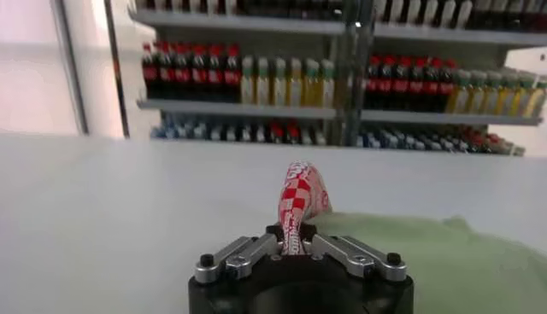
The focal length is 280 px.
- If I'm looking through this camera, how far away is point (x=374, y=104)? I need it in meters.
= 1.293
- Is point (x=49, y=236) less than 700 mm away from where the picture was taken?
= yes
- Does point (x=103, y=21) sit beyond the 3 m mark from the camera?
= no
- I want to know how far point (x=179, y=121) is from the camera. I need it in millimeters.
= 1457
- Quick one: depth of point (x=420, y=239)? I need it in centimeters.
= 33.1
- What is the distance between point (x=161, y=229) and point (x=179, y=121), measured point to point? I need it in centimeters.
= 122.0
